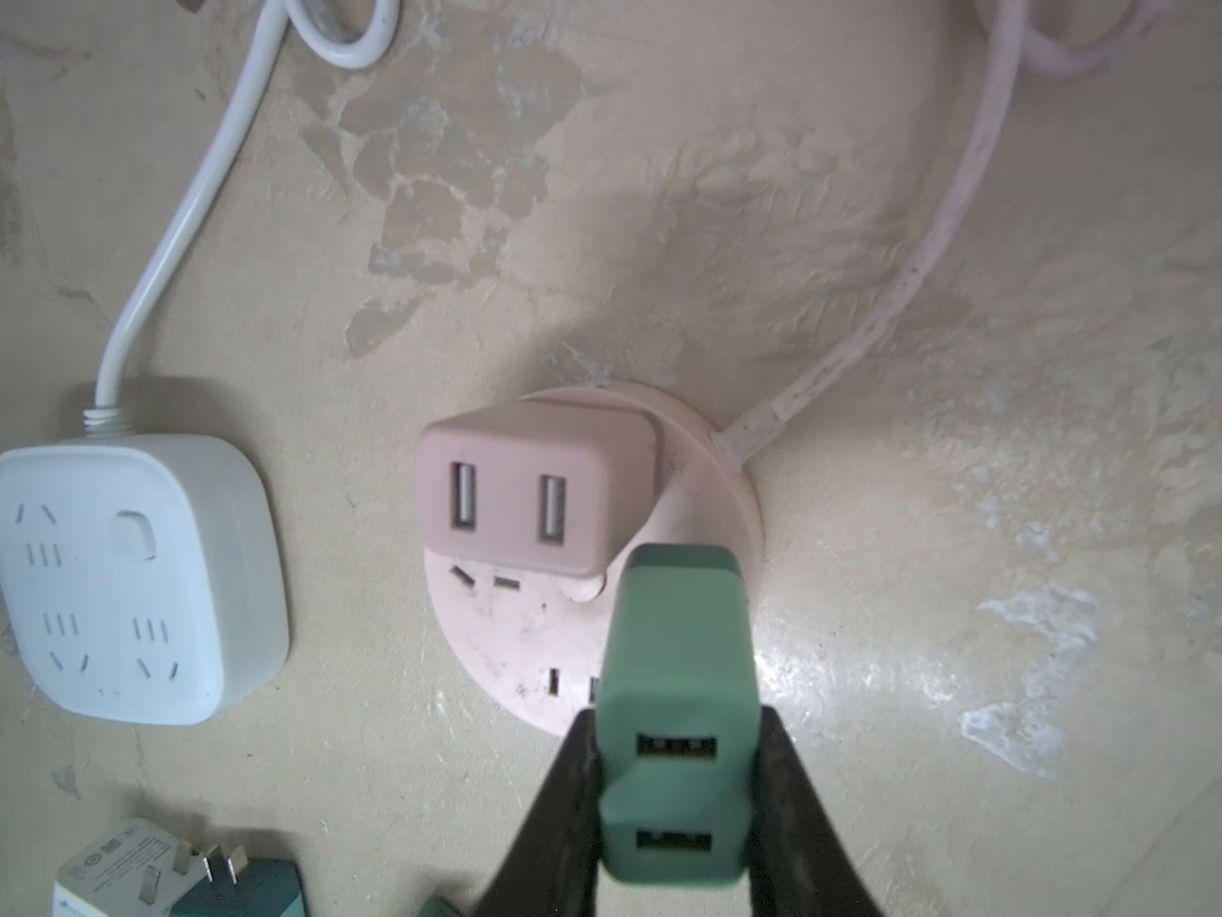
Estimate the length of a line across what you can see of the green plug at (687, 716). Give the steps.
Physical size ~ 2.5 cm
Endpoints: (596, 716), (761, 716)
Size in the image = 761 - 596 = 165 px
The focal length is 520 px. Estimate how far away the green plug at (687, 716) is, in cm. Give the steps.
Distance = focal length * physical size / size in the image = 520 * 2.5 / 165 = 7.9 cm
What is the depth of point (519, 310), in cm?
16.8
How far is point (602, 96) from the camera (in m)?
0.153
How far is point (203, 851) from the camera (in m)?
0.240
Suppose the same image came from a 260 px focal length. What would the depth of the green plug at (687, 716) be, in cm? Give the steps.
Distance = focal length * physical size / size in the image = 260 * 2.5 / 165 = 3.9 cm
